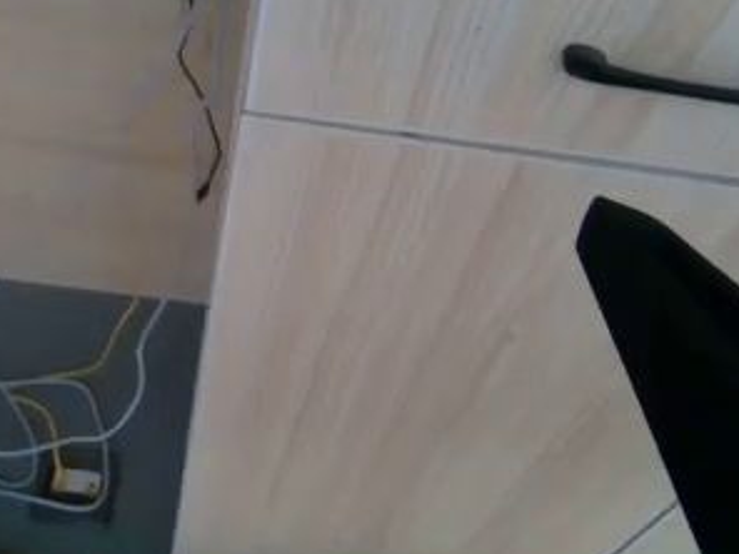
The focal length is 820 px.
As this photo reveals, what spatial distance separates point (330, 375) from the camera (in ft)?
2.16

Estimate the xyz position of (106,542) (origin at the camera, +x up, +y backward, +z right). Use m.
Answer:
(-0.352, -1.057, -0.344)

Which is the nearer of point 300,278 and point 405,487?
point 300,278

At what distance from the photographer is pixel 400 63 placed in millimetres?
441

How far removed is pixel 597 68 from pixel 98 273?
970mm

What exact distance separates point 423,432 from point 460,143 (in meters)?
0.32

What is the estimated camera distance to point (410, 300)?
588mm

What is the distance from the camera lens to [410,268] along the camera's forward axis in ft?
1.84

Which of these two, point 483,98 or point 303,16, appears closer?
point 303,16

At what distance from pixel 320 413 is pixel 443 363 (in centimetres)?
11.9

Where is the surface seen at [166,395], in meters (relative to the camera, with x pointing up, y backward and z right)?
(-0.176, -1.192, -0.297)

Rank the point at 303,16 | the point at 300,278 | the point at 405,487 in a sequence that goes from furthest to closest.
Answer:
the point at 405,487 → the point at 300,278 → the point at 303,16

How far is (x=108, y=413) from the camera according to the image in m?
1.16

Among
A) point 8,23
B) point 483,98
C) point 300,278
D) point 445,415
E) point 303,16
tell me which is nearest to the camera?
point 303,16

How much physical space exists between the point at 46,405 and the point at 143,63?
1.699 ft

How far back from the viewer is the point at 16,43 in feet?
3.04

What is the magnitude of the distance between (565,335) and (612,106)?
8.01 inches

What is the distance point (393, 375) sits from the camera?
2.163ft

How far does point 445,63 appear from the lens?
1.452 ft

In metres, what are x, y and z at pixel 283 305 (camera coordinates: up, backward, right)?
(-0.021, -0.590, -0.061)

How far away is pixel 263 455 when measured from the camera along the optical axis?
75.6 cm

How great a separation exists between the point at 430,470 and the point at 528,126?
39.5 cm

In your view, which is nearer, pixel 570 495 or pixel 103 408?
pixel 570 495
